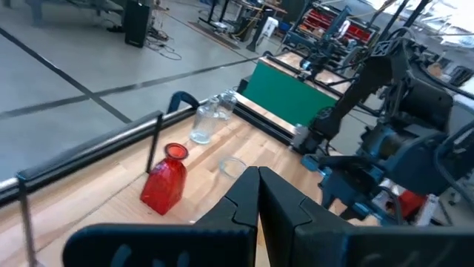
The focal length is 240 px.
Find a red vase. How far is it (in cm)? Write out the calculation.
Pixel: (161, 193)
Opposite edges: (150, 171), (184, 184)
Size in the image = sqrt((184 - 150)^2 + (184 - 171)^2) = 36 px
True size: about 5.6 cm
Distance = focal length * true size / size in the image = 240 * 5.6 / 36 = 37.3 cm
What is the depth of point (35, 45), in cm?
240.3
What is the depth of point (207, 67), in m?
3.763
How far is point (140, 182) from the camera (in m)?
0.426
